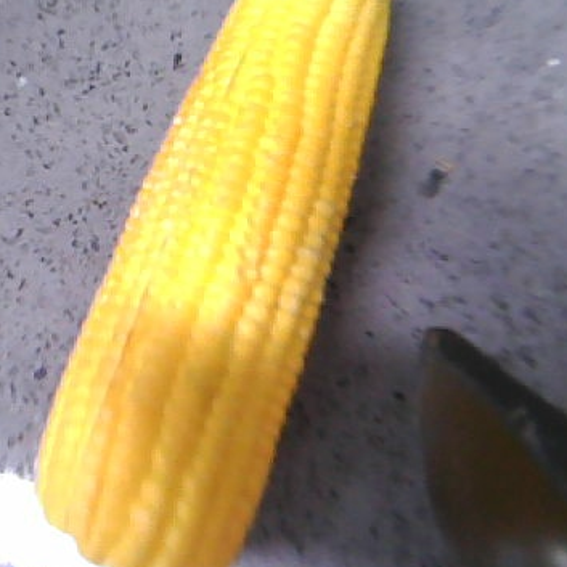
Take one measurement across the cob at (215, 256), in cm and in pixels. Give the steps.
Actual size ≈ 4.9 cm
Opposite edges: (125, 228), (324, 290)
Apparent size = √((324 − 125)² + (290 − 228)²) = 208 px
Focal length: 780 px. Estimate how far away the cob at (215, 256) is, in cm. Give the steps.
Distance = focal length × actual size ÷ apparent size = 780 × 4.9 ÷ 208 = 18.4 cm
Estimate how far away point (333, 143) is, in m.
0.18
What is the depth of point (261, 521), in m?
0.20
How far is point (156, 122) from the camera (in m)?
0.23
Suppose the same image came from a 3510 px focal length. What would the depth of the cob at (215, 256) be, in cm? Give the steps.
Distance = focal length × actual size ÷ apparent size = 3510 × 4.9 ÷ 208 = 82.7 cm
